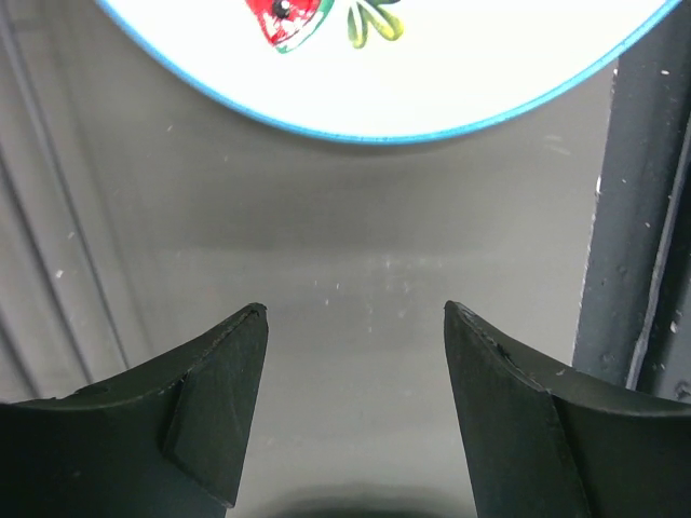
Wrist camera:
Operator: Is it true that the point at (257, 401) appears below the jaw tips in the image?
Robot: Yes.
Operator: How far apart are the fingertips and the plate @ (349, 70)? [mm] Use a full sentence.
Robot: The gap between the jaw tips and the plate @ (349, 70) is about 81 millimeters.
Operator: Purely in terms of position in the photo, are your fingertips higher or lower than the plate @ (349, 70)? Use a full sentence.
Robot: The fingertips are lower in the photo.
